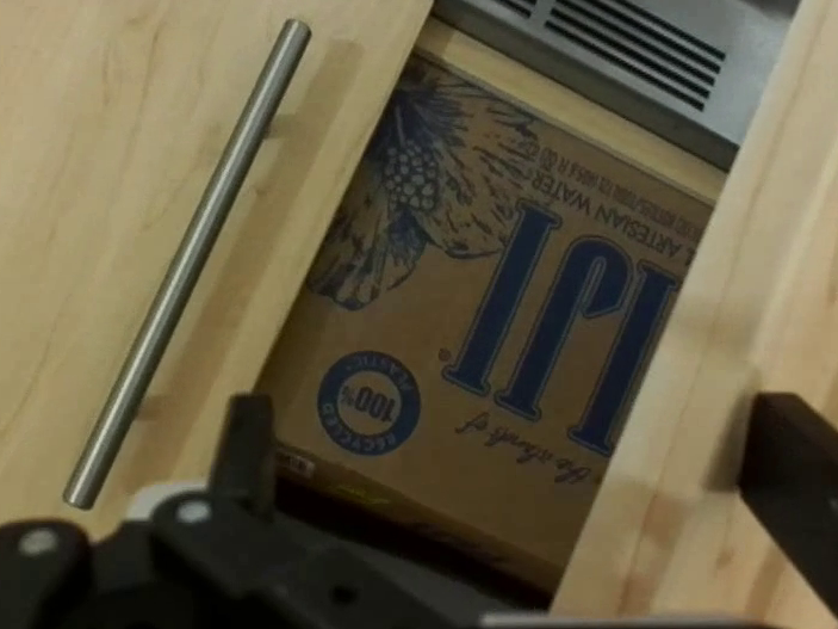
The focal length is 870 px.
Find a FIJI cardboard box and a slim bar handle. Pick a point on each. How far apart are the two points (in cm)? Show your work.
FIJI cardboard box: pixel (458, 363), depth ≈ 38.7 cm
Slim bar handle: pixel (87, 480), depth ≈ 30.4 cm
Gap in the image plane ≈ 14.5 cm
Depth gap = 38.7 - 30.4 = 8.3 cm
Total distance = sqrt(gap in the image plane^2 + depth gap^2) = sqrt(14.5^2 + 8.3^2) = 16.7 cm
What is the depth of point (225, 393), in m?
0.34
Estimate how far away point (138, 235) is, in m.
0.34
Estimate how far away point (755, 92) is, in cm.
39.3
